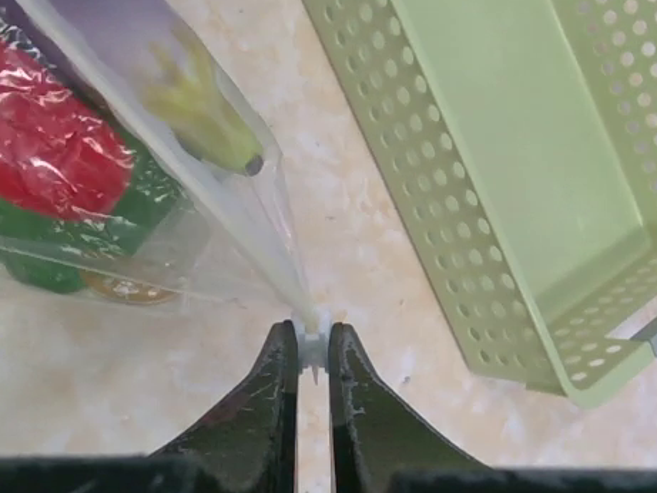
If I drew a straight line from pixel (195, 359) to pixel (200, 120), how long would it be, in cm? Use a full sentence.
The 3D distance between pixel (195, 359) and pixel (200, 120) comes to 17.9cm.
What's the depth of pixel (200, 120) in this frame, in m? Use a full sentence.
Relative to the camera, pixel (200, 120) sits at a depth of 0.147m.
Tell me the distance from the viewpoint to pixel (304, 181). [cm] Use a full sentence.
Pixel (304, 181) appears at a camera distance of 33.8cm.
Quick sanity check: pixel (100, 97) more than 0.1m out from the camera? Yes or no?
yes
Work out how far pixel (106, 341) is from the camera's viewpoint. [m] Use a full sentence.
From where the picture was taken, pixel (106, 341) is about 0.285m away.
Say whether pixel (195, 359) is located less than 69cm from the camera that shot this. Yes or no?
yes
